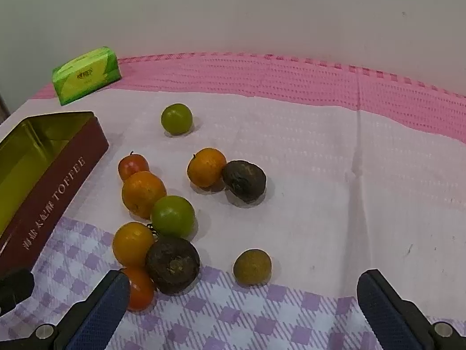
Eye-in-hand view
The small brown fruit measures 2.7 centimetres across.
